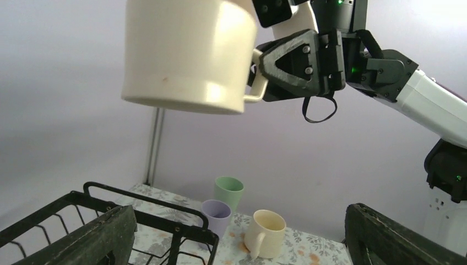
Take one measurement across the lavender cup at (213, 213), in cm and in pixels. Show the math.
Real span ≈ 8.5 cm
Endpoints: (202, 202), (227, 225)
Span in the image = √((227 − 202)² + (225 − 202)²) = 34 px
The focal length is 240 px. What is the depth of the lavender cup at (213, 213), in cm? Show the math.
Depth = focal length × real span / span in the image = 240 × 8.5 / 34 = 60.0 cm
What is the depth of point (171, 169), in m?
0.85
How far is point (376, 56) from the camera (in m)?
0.31
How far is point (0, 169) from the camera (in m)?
0.34
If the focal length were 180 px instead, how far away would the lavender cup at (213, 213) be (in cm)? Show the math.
Depth = focal length × real span / span in the image = 180 × 8.5 / 34 = 45.0 cm
